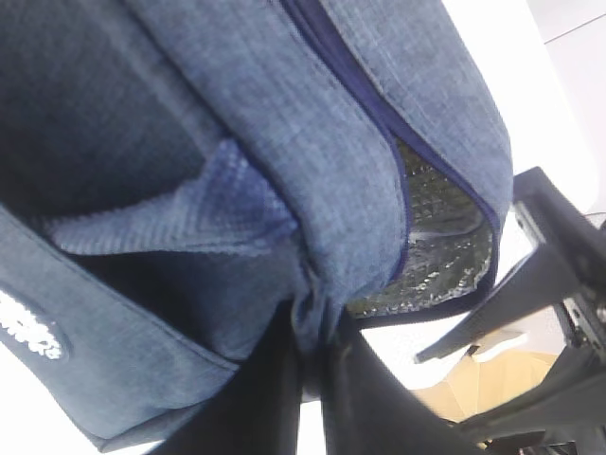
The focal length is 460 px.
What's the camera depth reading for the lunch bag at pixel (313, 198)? 89 mm
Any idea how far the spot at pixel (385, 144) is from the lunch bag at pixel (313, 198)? 20 mm
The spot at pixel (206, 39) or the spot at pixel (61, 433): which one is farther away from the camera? the spot at pixel (61, 433)
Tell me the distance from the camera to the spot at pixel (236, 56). 81 mm
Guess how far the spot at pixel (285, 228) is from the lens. 90 mm
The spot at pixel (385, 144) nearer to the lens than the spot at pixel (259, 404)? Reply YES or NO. NO
